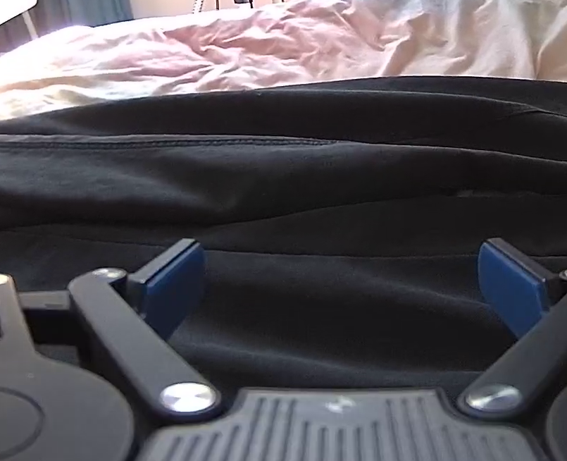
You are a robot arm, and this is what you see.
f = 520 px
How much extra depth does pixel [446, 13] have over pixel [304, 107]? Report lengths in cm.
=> 18.9
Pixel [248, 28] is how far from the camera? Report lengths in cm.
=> 69.8
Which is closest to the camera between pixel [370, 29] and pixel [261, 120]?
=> pixel [261, 120]
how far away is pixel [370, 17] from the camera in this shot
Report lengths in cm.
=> 65.2
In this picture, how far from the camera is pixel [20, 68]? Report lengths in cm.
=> 69.8
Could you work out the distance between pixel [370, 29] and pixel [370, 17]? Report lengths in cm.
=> 2.6
